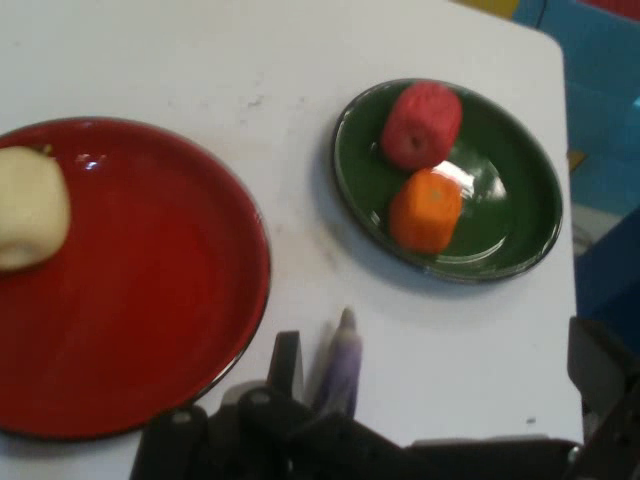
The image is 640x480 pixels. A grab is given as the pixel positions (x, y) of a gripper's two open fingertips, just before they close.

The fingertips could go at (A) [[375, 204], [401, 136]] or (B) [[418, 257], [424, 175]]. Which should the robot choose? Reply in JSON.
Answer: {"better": "B", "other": "misses"}

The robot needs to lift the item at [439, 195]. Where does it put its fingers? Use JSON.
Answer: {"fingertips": [[382, 207], [459, 223]]}

